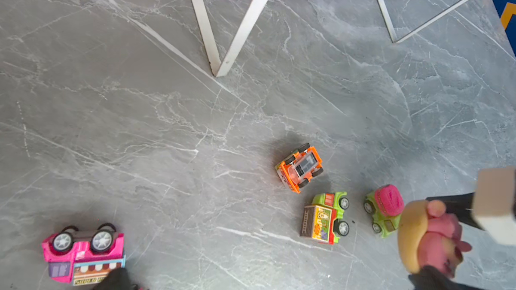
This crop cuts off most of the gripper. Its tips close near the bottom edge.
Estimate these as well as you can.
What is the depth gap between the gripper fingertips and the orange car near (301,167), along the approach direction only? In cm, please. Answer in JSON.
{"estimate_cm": 16.4}
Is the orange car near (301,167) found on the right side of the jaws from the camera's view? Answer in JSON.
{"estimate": true}
